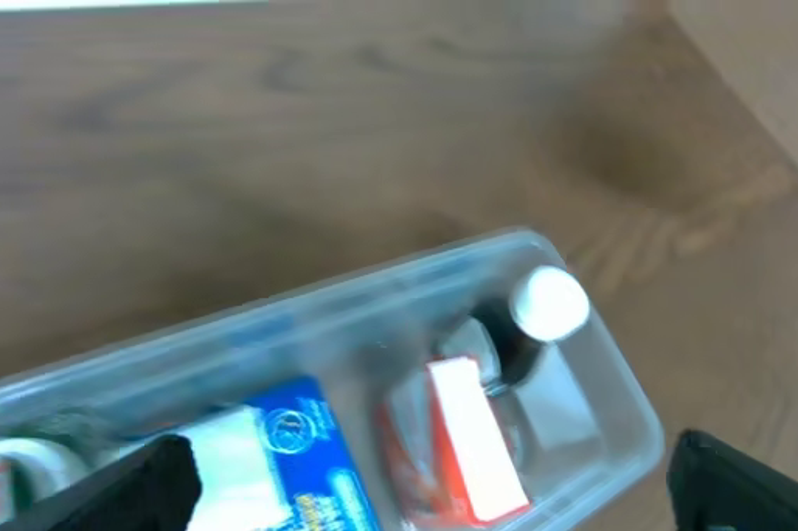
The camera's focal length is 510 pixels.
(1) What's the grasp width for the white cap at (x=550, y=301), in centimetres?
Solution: About 3.5 cm
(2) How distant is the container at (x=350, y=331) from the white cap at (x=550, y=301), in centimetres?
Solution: About 11.3 cm
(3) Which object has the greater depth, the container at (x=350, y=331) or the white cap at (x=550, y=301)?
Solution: The container
